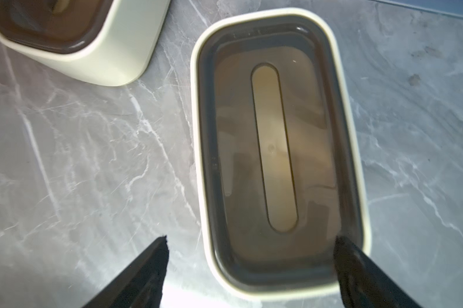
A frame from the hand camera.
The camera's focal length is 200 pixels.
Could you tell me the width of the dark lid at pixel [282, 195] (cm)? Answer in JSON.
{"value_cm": 10.8}

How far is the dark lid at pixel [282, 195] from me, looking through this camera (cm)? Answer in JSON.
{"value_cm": 14.4}

